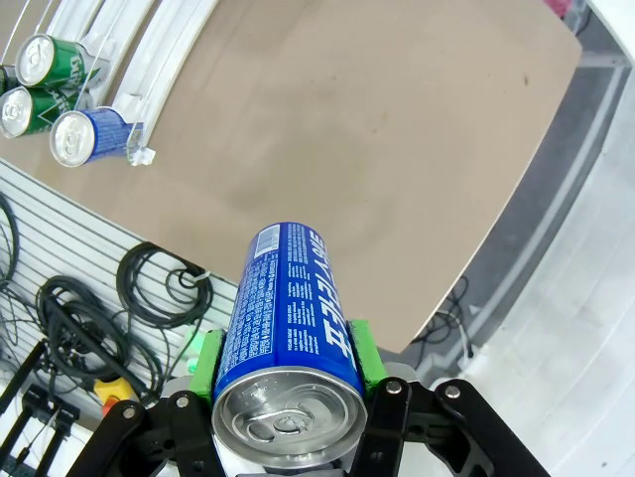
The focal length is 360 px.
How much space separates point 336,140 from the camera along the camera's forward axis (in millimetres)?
429

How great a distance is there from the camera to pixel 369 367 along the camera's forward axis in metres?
0.113

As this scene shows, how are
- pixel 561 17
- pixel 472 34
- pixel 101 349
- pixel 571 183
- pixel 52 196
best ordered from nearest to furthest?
1. pixel 472 34
2. pixel 52 196
3. pixel 101 349
4. pixel 561 17
5. pixel 571 183

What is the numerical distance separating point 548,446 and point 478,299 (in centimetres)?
80.9

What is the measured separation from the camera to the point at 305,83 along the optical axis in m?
0.400

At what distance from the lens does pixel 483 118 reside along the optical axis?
435 millimetres

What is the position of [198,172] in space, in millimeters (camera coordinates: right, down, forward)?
(-147, -91, 423)

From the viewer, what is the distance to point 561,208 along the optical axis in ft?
4.987

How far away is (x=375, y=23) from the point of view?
381 millimetres

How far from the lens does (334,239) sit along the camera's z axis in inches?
18.59

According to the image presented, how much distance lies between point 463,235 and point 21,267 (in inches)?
32.95

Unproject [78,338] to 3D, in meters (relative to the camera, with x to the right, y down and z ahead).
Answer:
(-0.473, 0.181, 0.591)

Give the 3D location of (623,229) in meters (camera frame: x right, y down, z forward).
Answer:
(1.288, -0.075, 1.133)

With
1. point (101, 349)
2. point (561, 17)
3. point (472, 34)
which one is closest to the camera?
point (472, 34)

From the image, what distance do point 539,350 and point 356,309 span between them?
1.265 metres

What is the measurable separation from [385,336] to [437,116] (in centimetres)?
32.5

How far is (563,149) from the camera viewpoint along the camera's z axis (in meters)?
1.437

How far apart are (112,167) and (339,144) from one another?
11.52 inches

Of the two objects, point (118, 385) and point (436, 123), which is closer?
point (436, 123)

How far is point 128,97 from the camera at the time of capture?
0.362 meters

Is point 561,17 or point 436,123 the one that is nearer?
point 436,123

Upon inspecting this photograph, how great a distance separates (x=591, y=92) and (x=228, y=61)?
6.179 feet

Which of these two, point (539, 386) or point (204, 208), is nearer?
point (204, 208)
